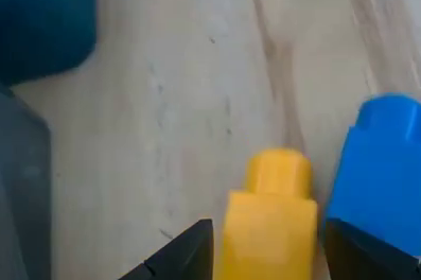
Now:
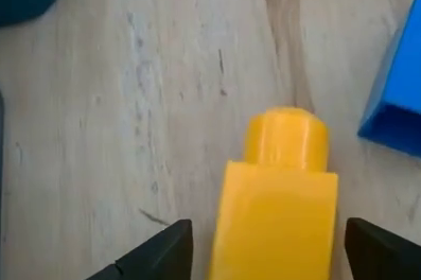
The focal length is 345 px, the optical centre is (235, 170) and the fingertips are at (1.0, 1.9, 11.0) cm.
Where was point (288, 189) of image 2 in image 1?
[277, 212]
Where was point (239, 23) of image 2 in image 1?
[242, 75]
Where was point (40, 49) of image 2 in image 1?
[78, 92]
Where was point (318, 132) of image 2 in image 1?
[302, 167]
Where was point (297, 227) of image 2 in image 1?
[283, 243]
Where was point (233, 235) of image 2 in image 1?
[236, 250]
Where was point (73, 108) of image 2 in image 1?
[105, 141]
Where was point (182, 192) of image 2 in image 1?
[194, 214]
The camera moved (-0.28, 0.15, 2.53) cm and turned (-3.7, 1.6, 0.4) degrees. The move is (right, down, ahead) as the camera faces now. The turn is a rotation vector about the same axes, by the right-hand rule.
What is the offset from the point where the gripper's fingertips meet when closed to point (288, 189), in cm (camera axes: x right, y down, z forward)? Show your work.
Same point in image 1: (277, 212)
Lens distortion: small
Without the rotation = (277, 212) rotated by (3.7, -1.6, -0.4) degrees = (267, 189)
Shift in x = 267 - 288 = -21 px
Pixels from centre = 267 - 235 = 32 px
Depth = (focal length · move right - pixels from centre · move ahead) / shift = (345 · (-0.28) - 32 · 2.53) / (-21) = (-96.6 - 80.96) / (-21) = -177.56 / (-21) = 8.5 cm
Right of the camera = (x - centre x) · depth / focal length = (288 - 235) · 8.5 / 345 = 1.3 cm
Down from the camera = (y - centre y) · depth / focal length = (189 - 170) · 8.5 / 345 = 0.5 cm
From the fingertips = (right, down, depth) - fingertips = (1.3, 0.5, 8.5) - (1.0, 1.9, 11.0) = (0.3, -1.4, -2.5) cm
Between the fingers? no
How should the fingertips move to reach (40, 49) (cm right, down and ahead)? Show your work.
Same point in image 1: (78, 92)
Lens distortion: small
Without the rotation = (78, 92) rotated by (3.7, -1.6, -0.4) degrees = (63, 68)
Shift in x = 63 - 40 = 23 px
Pixels from centre = 63 - 235 = -172 px
Depth = (focal length · move right - pixels from centre · move ahead) / shift = (345 · (-0.28) - (-172) · 2.53) / 23 = (-96.6 - (-435.16)) / 23 = 338.56 / 23 = 14.7 cm
Right of the camera = (x - centre x) · depth / focal length = (40 - 235) · 14.7 / 345 = -8.3 cm
Down from the camera = (y - centre y) · depth / focal length = (49 - 170) · 14.7 / 345 = -5.2 cm
From the fingertips = (right, down, depth) - fingertips = (-8.3, -5.2, 14.7) - (1.0, 1.9, 11.0) = (-9.3, -7.1, 3.7) cm
Between the fingers? no
